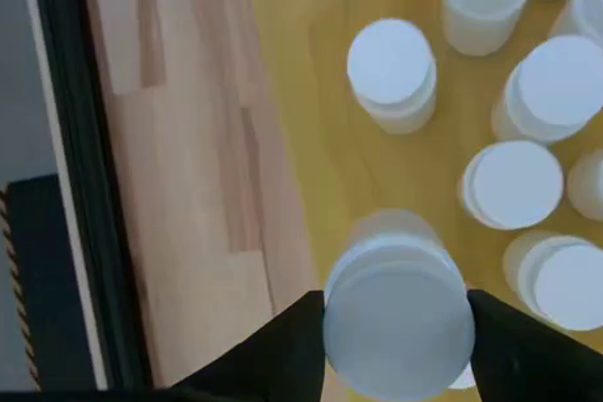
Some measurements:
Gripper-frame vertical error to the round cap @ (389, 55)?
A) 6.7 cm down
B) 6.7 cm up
B)
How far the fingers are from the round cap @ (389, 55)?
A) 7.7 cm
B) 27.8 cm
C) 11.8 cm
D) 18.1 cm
C)
